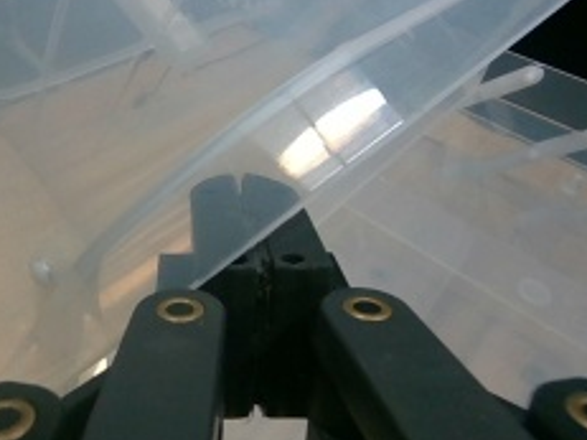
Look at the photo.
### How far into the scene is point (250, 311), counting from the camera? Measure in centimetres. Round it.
That's 9 cm.

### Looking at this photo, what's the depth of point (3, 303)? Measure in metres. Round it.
It's 0.20 m away.

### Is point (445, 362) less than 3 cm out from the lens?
no

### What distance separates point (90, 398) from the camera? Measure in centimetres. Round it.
Roughly 6 cm from the viewpoint.

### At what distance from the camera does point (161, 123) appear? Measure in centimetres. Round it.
The depth is 11 cm.

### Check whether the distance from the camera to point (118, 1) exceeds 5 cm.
yes

